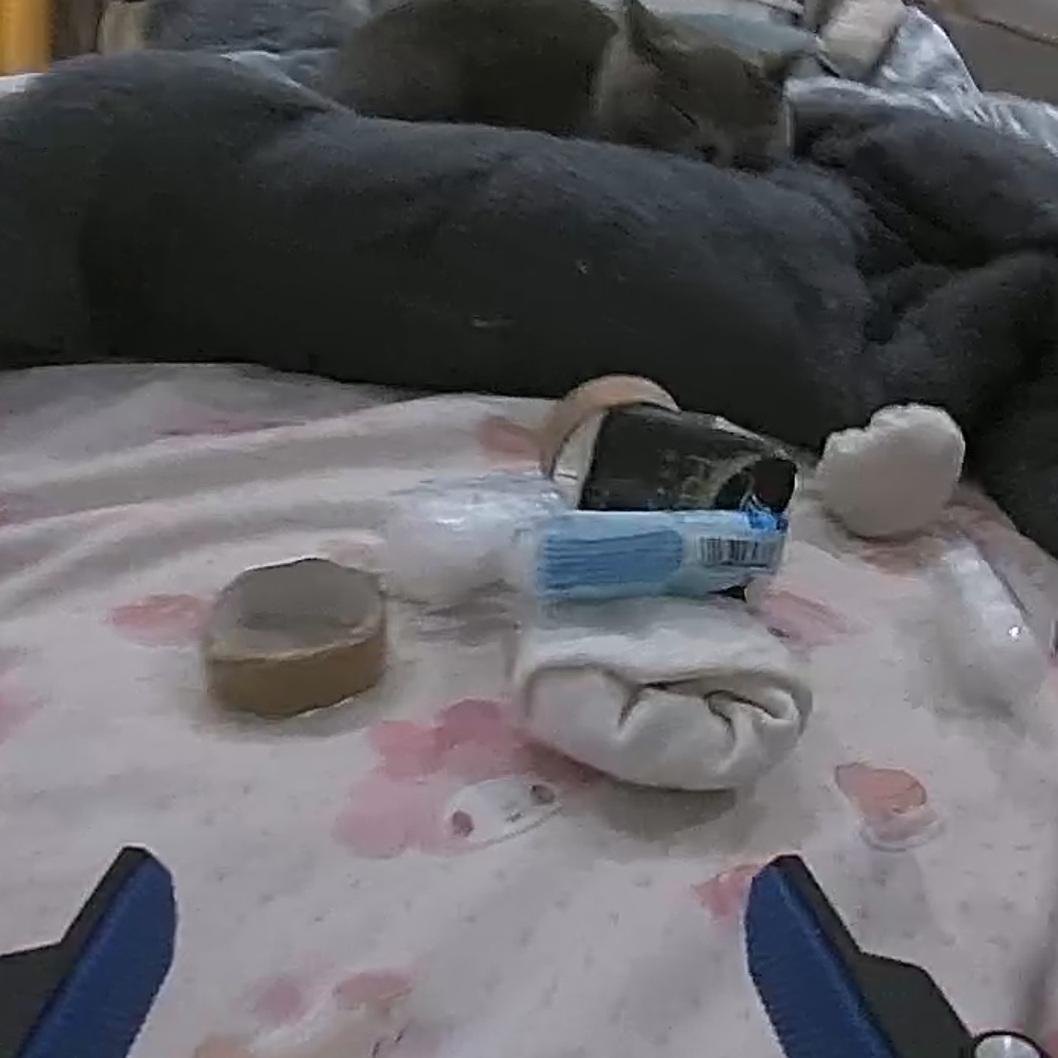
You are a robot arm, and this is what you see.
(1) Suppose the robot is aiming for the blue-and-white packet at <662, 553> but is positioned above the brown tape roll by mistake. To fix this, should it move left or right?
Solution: Right
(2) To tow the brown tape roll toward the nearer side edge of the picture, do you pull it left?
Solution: Yes
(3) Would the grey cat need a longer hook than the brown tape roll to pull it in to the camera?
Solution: Yes
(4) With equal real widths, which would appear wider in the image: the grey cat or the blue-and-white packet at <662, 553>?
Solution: The blue-and-white packet
